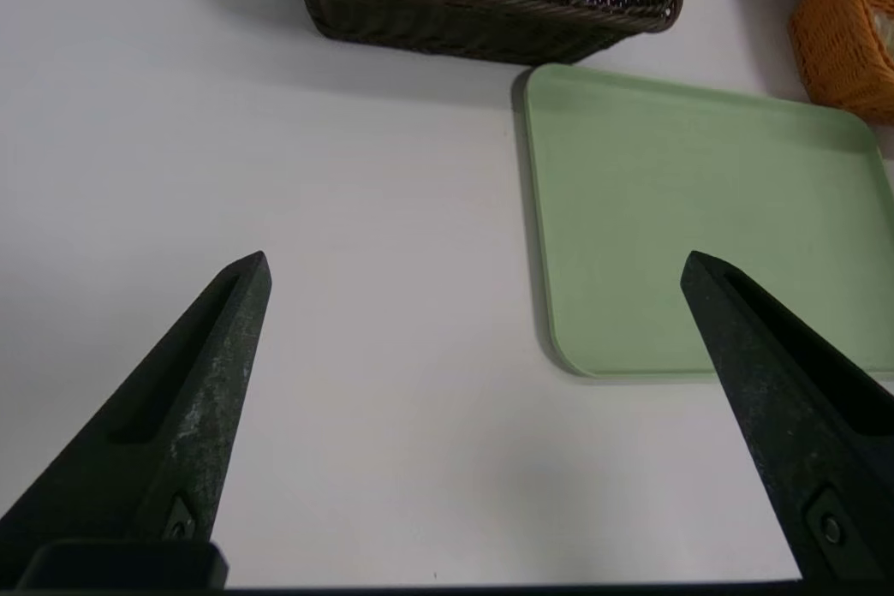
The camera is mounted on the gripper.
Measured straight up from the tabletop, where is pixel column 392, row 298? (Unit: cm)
0.0
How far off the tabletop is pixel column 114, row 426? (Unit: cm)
27.1
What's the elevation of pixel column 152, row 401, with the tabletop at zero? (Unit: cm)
26.7
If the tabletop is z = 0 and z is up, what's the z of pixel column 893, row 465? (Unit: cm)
30.0
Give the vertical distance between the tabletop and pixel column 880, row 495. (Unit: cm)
30.0
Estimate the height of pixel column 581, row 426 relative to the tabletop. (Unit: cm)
0.0
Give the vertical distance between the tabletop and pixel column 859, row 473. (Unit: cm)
29.7
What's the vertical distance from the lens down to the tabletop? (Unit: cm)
36.0
